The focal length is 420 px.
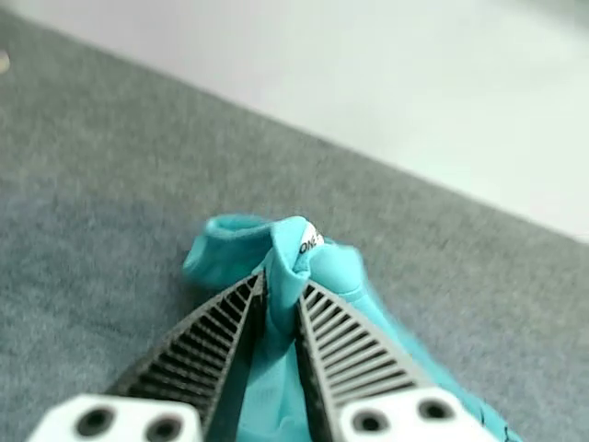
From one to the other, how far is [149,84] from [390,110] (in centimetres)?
25.8

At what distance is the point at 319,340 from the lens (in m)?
0.098

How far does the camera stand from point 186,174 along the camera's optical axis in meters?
0.399

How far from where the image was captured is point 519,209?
50.7cm

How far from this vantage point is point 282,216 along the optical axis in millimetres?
408

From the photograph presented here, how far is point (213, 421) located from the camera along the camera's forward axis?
0.255 feet

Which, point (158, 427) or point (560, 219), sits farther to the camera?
point (560, 219)

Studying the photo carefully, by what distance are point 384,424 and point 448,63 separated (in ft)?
1.298

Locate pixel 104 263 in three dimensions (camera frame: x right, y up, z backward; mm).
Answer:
(-144, -37, -334)

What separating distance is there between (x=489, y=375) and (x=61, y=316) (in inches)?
14.52

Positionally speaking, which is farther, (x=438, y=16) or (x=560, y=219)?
(x=560, y=219)

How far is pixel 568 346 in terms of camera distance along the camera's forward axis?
0.439 metres

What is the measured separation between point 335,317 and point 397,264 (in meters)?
0.334

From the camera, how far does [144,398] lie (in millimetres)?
81

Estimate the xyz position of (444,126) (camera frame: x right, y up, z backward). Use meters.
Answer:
(0.168, 0.096, -0.447)

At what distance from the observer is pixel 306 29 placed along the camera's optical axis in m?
0.402

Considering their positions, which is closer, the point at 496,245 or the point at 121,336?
the point at 121,336

